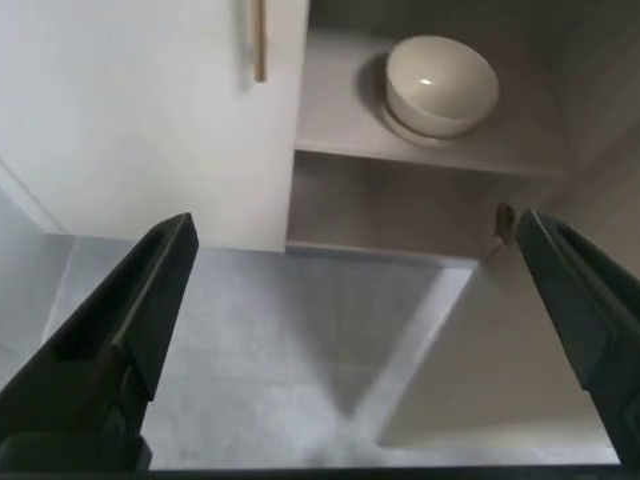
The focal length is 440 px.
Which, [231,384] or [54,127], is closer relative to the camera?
[54,127]

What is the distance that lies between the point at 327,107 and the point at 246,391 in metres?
0.54

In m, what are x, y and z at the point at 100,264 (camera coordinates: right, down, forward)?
(-0.444, 0.050, 0.882)

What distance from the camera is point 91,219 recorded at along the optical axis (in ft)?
2.39

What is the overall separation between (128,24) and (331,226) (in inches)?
20.98

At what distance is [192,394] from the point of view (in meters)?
0.82

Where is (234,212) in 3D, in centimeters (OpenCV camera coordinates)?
(-14.3, -4.5, 72.9)

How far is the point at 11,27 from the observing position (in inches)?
16.09

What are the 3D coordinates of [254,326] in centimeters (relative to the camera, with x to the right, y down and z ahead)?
(-13.2, 17.2, 86.9)

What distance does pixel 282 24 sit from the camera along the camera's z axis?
0.42m

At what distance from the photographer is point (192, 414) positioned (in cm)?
80.3

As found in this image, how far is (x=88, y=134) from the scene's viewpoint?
0.54 meters

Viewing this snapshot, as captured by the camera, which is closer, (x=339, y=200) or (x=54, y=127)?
(x=54, y=127)

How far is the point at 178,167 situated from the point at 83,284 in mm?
428

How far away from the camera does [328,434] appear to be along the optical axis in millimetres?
807

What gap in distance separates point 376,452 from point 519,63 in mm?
717

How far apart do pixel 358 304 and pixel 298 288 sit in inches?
5.03

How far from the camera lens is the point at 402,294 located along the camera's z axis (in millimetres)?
907

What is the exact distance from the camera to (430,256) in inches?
34.08

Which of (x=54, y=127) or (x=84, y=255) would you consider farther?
(x=84, y=255)

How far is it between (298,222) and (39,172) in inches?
17.28
